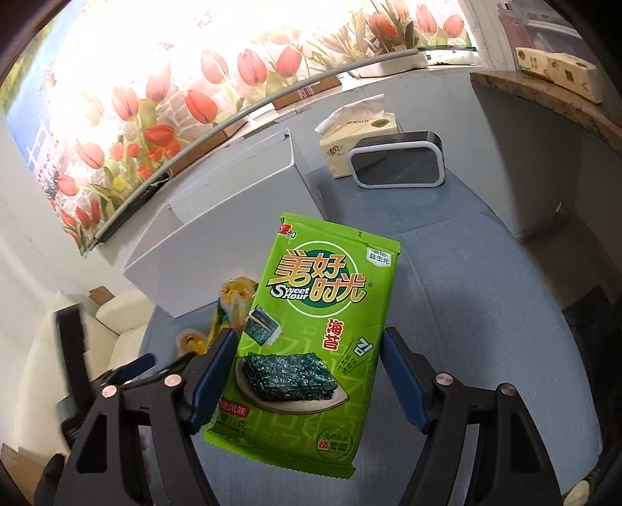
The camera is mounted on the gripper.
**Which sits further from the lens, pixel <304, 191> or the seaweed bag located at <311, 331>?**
Pixel <304, 191> is the more distant one.

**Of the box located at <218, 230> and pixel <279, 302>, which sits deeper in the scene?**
The box located at <218, 230>.

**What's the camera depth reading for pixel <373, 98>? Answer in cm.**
The camera is 29.7 centimeters from pixel <373, 98>.

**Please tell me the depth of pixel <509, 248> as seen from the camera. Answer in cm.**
The camera is 17.8 centimeters from pixel <509, 248>.

